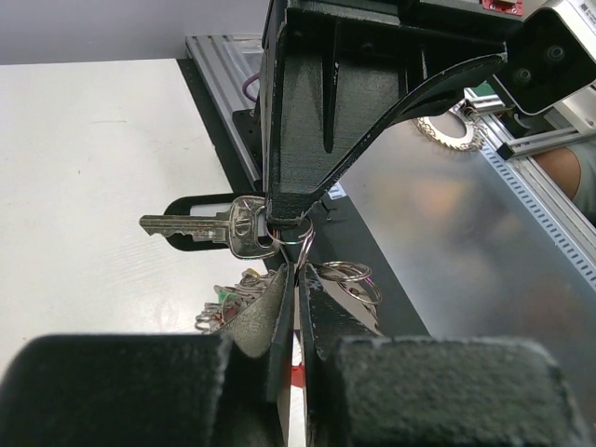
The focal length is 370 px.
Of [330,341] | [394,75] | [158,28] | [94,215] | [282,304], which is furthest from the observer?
[158,28]

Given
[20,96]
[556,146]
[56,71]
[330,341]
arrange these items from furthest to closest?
[556,146] > [56,71] > [20,96] > [330,341]

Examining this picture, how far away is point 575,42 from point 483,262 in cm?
45.1

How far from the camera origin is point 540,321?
0.53 metres

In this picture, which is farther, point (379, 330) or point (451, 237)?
point (451, 237)

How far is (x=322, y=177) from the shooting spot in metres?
0.14

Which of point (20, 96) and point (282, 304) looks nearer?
point (282, 304)

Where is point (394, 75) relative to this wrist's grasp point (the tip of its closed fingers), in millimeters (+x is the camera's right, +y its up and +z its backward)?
(41, 81, -3)

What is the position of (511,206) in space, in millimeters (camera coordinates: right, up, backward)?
(382, 41, -654)

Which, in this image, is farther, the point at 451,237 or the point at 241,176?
the point at 451,237

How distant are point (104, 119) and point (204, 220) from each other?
48.0 centimetres

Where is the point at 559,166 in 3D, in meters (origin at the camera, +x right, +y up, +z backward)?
(0.551, 0.133, -0.767)

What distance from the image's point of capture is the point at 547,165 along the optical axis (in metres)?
0.76

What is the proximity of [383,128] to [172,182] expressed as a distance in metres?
0.41

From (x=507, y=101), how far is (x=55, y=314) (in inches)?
17.10

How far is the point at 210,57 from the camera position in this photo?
2.192 ft

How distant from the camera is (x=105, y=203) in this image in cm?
45.4

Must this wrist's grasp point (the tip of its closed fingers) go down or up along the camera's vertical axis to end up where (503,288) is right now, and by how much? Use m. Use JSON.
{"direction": "down", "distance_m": 0.072}

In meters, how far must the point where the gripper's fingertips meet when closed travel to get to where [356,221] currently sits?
0.40

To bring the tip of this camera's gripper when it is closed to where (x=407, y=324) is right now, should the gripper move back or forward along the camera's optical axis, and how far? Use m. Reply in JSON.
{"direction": "forward", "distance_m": 0.316}

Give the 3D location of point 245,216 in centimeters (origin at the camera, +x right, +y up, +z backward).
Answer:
(-2.1, 0.5, -14.3)

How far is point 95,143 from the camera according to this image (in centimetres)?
49.9

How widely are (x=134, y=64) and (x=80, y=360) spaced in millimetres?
689

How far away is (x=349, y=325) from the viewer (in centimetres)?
8.5

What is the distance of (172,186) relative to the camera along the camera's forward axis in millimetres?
495

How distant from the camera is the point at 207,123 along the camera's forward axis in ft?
1.89
